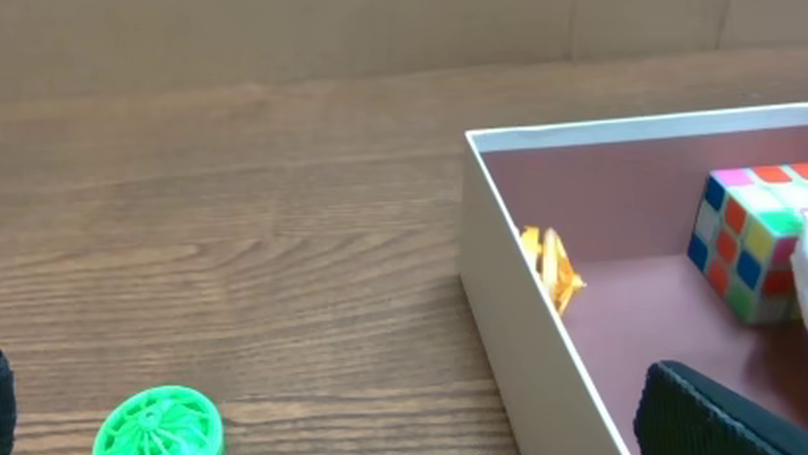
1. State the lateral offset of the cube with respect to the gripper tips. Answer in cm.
20.9 centimeters right
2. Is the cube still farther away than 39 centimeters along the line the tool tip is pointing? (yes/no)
no
